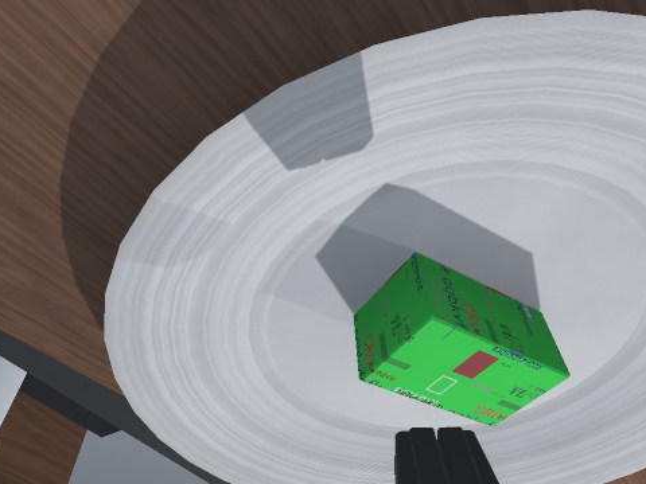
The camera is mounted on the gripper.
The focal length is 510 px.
Query: Determine if the end effector, advanced 75 millimetres along its pointing direction, would still be short of the plate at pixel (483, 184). (Y/N)
Result: N
Query: How close are the fingertips to the box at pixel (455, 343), distance-wise? No need to be exact. Write numbers in words.
Result: thirty-eight millimetres
Query: Could you tell me the side and height adjustment to line the gripper up with the plate? No need to be exact. Write numbers in words.
Result: twenty millimetres to the right, sixty-four millimetres up
Query: How far left/right must the TCP travel to sit in line with the spot at pixel (160, 23)? No need to be exact. Write numbers in words.
Result: seventy-four millimetres to the left
Query: Give me the depth of the spot at pixel (160, 23). No need to be exact. Write numbers in words.
Result: one hundred thirty-three millimetres
Query: Looking through the gripper camera, what's the vertical distance between the gripper's aim line and the spot at pixel (160, 23)? No need to be exact. Write numbers in words.
Result: one hundred eleven millimetres up
